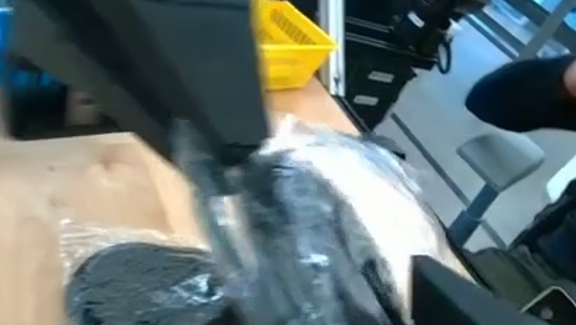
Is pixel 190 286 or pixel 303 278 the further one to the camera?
pixel 190 286

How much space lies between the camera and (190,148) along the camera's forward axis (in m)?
0.10

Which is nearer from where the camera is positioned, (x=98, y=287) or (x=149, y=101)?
(x=149, y=101)

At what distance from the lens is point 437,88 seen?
8.148 feet

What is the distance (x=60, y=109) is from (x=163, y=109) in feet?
0.33

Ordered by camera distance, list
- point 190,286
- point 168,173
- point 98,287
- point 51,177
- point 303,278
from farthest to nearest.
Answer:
point 168,173 → point 51,177 → point 190,286 → point 98,287 → point 303,278

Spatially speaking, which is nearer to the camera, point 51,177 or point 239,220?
point 239,220

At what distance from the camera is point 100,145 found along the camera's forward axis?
309 millimetres

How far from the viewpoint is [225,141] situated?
0.10 meters

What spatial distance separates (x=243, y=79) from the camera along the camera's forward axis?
3.99 inches

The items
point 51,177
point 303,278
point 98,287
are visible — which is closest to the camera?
point 303,278

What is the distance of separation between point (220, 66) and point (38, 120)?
111 mm

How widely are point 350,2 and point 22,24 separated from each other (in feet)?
1.96

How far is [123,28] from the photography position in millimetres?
96

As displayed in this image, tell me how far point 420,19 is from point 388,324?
664 mm

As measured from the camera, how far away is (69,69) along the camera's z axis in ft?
0.38

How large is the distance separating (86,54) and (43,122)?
0.08m

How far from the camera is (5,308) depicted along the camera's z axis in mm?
208

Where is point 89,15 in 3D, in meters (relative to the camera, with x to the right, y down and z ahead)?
(-0.043, -0.032, 0.107)

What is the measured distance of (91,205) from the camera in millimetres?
270

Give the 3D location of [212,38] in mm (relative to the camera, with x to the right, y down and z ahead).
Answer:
(-15, -25, 100)

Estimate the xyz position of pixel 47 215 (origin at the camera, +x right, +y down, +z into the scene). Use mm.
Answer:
(-126, 28, 253)

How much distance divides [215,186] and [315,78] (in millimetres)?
445
